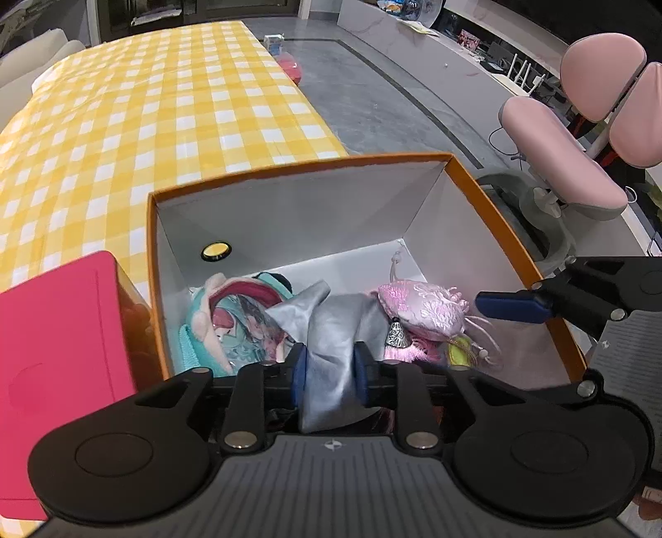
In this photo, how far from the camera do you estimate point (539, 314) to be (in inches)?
5.08

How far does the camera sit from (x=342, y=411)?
0.124 meters

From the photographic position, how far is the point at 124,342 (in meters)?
0.099

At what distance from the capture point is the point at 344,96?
1.198 metres

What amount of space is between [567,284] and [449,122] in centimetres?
141.6

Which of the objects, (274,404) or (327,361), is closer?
(274,404)

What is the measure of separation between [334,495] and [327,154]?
1.161 feet

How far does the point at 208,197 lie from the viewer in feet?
0.521

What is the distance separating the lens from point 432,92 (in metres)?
1.405

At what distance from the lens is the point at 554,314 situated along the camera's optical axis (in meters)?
0.124

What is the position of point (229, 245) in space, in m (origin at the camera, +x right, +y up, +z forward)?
(-0.071, 0.021, 0.206)

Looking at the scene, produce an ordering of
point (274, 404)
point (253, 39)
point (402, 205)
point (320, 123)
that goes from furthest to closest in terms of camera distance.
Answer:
point (253, 39)
point (320, 123)
point (402, 205)
point (274, 404)

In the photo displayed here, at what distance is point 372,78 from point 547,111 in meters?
0.981

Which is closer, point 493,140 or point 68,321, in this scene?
point 68,321

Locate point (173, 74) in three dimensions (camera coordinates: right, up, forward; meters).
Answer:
(-0.277, 0.352, 0.402)

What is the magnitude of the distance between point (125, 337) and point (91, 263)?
0.139ft

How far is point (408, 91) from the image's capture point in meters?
1.346

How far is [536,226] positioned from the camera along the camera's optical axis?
916 mm

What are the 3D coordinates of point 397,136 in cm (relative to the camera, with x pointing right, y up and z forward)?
(25.3, 54.4, 109.8)

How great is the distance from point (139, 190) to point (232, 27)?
642mm

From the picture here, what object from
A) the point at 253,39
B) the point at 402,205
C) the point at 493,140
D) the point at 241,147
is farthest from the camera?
the point at 493,140

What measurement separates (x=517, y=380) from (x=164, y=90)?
0.580 metres

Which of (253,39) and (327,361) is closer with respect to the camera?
(327,361)
